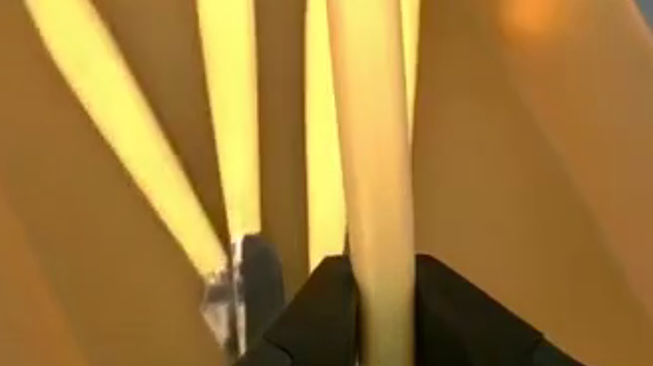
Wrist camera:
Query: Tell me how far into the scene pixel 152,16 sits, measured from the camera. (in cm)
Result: About 21.5cm
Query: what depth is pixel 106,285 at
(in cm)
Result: About 19.9cm
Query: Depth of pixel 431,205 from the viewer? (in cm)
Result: About 21.6cm
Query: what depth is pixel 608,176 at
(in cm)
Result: About 22.3cm
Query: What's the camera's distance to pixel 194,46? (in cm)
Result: About 21.5cm
